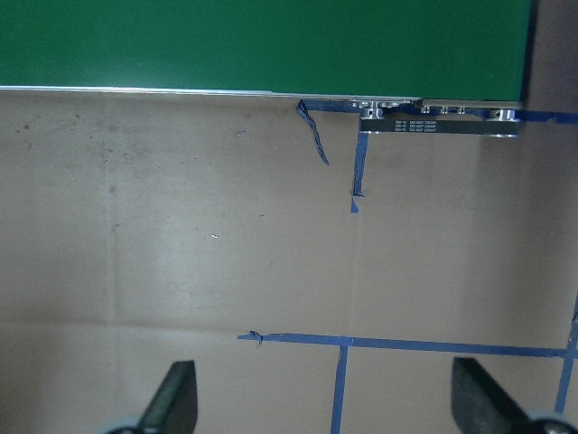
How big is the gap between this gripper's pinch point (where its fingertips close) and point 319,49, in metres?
0.252

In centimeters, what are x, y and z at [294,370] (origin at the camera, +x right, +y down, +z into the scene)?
(0.4, 16.5, 45.3)

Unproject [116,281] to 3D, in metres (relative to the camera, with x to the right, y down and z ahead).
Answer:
(-0.183, 0.068, 0.440)

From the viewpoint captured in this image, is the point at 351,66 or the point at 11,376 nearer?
the point at 351,66

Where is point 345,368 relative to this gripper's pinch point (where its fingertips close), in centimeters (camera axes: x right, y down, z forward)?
(4.7, 10.5, 29.1)

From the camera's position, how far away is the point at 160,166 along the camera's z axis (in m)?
0.416

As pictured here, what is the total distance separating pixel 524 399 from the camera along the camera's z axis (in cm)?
45.2

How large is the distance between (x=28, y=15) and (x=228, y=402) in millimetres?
411

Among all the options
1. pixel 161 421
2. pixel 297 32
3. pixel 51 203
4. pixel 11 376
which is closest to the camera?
pixel 161 421

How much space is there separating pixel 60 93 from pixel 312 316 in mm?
333

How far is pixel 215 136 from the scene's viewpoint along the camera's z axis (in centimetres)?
41.0

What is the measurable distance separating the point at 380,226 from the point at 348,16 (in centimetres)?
19.7

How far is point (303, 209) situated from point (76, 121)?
0.239 meters

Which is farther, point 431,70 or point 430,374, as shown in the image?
point 430,374

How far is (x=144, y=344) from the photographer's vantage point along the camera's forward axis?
452 mm

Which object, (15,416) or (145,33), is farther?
(15,416)

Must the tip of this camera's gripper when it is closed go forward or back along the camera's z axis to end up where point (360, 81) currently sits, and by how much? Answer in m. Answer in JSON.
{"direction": "forward", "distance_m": 0.169}

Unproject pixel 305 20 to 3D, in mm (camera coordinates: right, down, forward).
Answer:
(11, -152, 324)

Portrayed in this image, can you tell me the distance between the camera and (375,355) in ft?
1.468

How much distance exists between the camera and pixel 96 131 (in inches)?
16.19

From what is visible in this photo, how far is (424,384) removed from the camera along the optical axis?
1.482 ft

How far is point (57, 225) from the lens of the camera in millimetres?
430

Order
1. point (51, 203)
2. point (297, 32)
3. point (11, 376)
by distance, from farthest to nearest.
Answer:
point (11, 376), point (51, 203), point (297, 32)

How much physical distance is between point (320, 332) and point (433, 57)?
0.284 metres

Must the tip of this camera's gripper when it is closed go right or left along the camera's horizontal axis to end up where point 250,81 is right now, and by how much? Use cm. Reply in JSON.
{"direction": "left", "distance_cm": 4.3}

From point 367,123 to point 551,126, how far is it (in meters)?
0.188

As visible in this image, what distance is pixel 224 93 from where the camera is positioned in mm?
334
